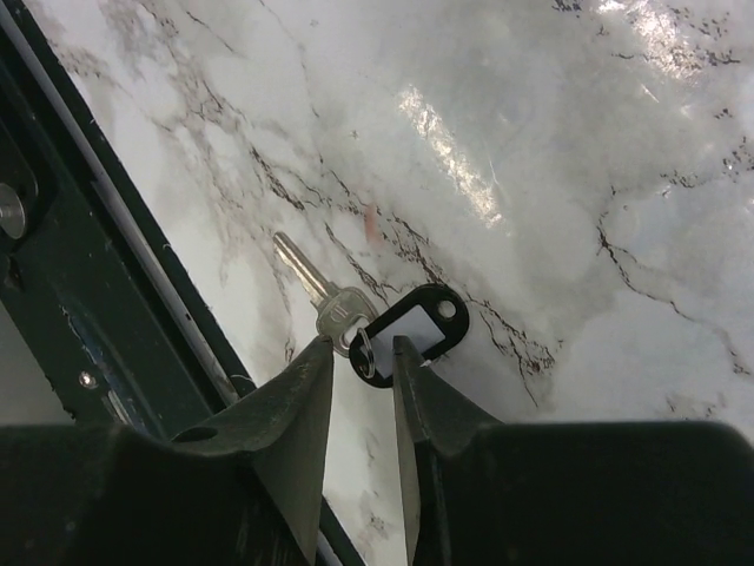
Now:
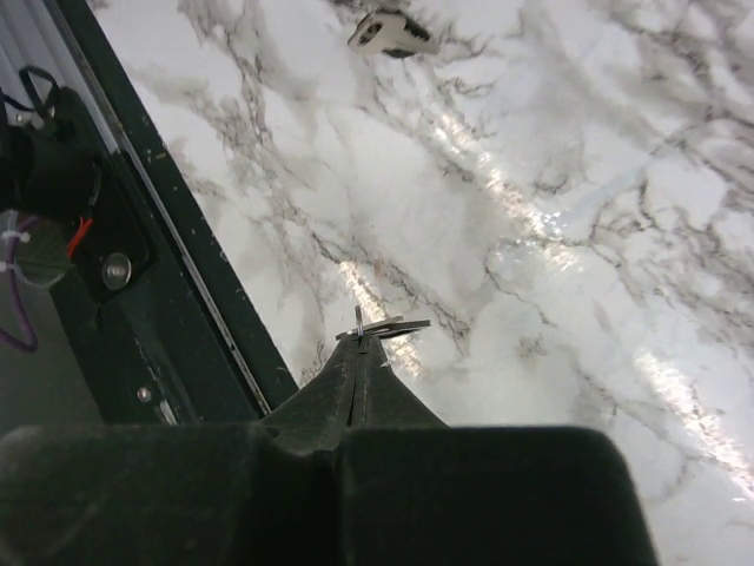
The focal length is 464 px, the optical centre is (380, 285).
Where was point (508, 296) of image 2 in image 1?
[651, 304]
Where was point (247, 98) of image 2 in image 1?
out of view
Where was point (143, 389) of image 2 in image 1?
[84, 374]
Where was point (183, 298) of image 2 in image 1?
[101, 252]
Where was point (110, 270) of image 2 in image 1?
[5, 208]
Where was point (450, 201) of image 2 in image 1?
[522, 68]
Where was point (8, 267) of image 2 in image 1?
out of view
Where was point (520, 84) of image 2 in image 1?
out of view
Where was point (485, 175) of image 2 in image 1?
out of view
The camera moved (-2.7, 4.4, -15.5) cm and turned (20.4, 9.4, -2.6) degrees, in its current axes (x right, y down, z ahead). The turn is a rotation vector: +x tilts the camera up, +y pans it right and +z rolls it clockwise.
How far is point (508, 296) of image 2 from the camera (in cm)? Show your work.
Same point in image 1: (651, 304)
Lens distortion: small
Without the rotation = (651, 304) rotated by (-20.4, -9.4, 2.6) degrees = (569, 482)
Shift in y = 482 − 296 = 186 px
Pixels from centre = 482 − 285 = 197 px
Depth = (focal length × move down − pixels from centre × move ahead) ÷ shift = (464 × 4.4 − 197 × (-15.5)) ÷ 186 = (2041.6 − (-3053.5)) ÷ 186 = 5095.1 ÷ 186 = 27.4 cm
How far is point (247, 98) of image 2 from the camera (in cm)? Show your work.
Same point in image 1: out of view, so can't triangulate
Estimated depth ≈ 35.1 cm
